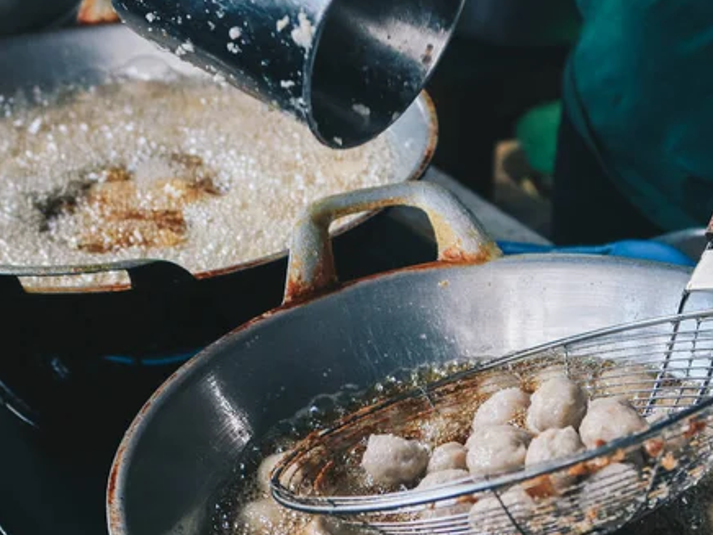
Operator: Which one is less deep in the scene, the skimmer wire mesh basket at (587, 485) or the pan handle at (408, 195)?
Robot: the skimmer wire mesh basket
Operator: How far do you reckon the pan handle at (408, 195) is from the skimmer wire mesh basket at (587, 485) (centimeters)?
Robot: ~19.2 cm
